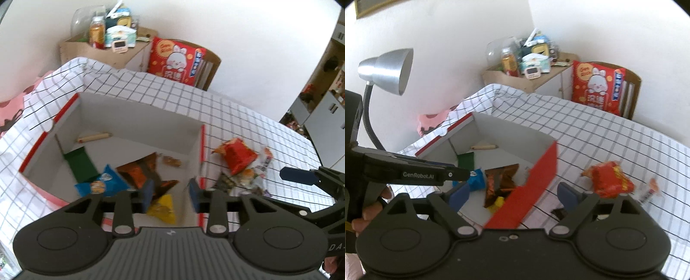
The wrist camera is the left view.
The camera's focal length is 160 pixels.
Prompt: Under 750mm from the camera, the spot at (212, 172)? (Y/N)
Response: Y

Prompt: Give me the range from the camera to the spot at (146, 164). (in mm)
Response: 296

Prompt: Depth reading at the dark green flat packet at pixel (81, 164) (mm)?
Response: 293

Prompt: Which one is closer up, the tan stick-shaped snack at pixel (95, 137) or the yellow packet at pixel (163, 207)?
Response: yellow packet

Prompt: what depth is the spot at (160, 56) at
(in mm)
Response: 927

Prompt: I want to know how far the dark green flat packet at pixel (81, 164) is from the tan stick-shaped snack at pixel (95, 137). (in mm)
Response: 79

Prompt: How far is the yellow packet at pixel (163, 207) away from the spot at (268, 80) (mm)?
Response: 1280

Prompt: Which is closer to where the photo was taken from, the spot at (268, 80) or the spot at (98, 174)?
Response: spot at (98, 174)

